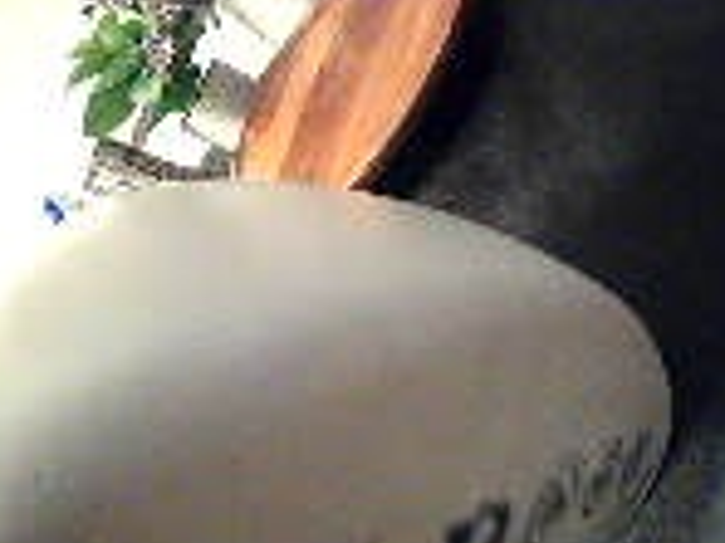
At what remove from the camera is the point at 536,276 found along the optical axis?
4.9cm

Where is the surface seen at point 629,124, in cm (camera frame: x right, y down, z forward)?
(9.8, -5.4, 10.8)

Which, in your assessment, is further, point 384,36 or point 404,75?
point 384,36

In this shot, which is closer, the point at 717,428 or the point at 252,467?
the point at 252,467

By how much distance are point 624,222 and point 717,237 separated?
0.104 ft

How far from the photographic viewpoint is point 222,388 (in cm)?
3.1

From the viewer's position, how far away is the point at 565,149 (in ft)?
0.42

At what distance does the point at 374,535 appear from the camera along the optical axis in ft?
0.11

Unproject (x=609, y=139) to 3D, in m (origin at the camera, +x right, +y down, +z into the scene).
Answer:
(0.092, -0.050, 0.114)

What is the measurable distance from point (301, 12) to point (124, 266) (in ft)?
1.22

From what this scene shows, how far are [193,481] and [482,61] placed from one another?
0.21m

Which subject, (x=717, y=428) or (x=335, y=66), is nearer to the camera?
(x=717, y=428)

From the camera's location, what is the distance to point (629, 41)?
111 millimetres

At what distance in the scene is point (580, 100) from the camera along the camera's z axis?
12.6 centimetres

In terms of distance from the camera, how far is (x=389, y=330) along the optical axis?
0.04 metres

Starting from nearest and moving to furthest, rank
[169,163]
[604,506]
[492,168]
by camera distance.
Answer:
[604,506] < [492,168] < [169,163]

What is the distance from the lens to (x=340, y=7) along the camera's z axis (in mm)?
260

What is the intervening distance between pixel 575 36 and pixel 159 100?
0.34 meters

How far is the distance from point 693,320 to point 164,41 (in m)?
0.39

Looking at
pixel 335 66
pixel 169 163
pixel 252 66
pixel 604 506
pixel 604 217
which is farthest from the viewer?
pixel 252 66

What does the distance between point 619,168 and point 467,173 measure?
0.07 meters

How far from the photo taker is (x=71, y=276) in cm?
3.6

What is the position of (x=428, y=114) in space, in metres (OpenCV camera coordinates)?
(0.037, -0.090, 0.197)
